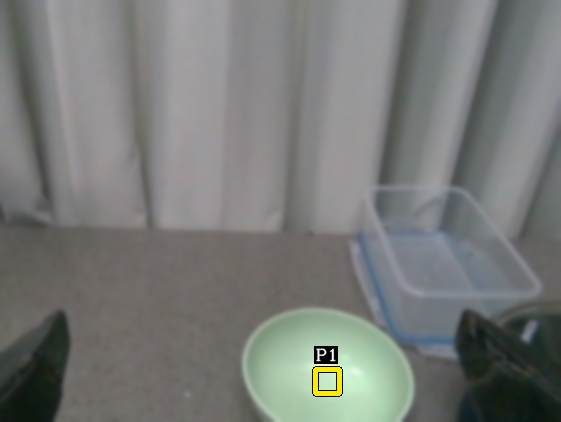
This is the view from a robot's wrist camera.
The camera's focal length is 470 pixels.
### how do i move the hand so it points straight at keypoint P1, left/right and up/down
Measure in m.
0.094m right / 0.275m down

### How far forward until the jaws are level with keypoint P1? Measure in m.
approx. 0.221m

